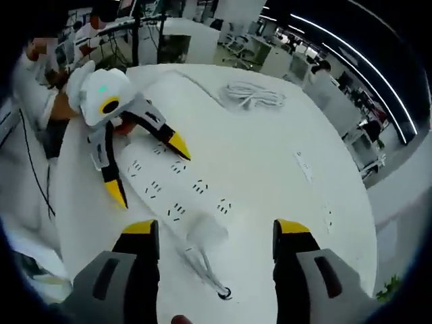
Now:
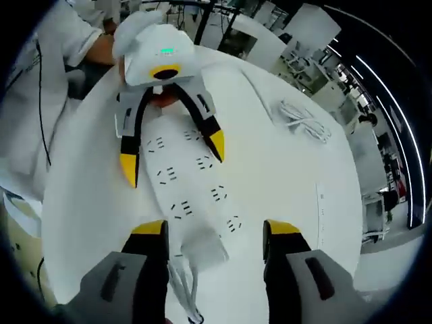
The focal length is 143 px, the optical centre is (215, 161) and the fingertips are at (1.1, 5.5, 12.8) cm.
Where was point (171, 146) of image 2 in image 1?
[146, 164]
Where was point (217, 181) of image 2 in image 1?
[195, 177]
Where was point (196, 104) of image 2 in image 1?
[147, 120]
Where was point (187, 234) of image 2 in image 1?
[188, 227]
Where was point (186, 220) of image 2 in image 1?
[183, 218]
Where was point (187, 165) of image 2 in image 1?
[166, 174]
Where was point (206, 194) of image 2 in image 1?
[191, 191]
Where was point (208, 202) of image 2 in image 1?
[194, 197]
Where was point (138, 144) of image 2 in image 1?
[116, 171]
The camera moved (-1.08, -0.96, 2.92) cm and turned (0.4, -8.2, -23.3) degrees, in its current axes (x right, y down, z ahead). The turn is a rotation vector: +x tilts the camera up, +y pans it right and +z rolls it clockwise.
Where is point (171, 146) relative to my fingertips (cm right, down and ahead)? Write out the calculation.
In image 1: (146, 164)
Lens distortion: small
Without the rotation = (146, 164) rotated by (-0.4, 8.2, 23.3) degrees = (173, 143)
Disparity in y = 143 - 146 = -3 px, too small to triangulate
Estimated depth: about 18.4 cm
Right of the camera: about -6.0 cm
Down from the camera: about -2.0 cm
From the fingertips = (right, down, depth) - fingertips = (-6.0, -2.0, 18.4) - (1.1, 5.5, 12.8) = (-7.1, -7.5, 5.6) cm
Is that point where the fingertips would close? no
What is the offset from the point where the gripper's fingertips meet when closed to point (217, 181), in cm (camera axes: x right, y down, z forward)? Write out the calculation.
In image 1: (195, 177)
Lens distortion: small
Without the rotation = (195, 177) rotated by (-0.4, 8.2, 23.3) degrees = (210, 173)
Disparity in y = 173 - 181 = -8 px, too small to triangulate
Estimated depth: about 18.7 cm
Right of the camera: about 0.1 cm
Down from the camera: about 2.6 cm
From the fingertips = (right, down, depth) - fingertips = (0.1, 2.6, 18.7) - (1.1, 5.5, 12.8) = (-1.0, -2.9, 5.9) cm
Is that point where the fingertips would close? no
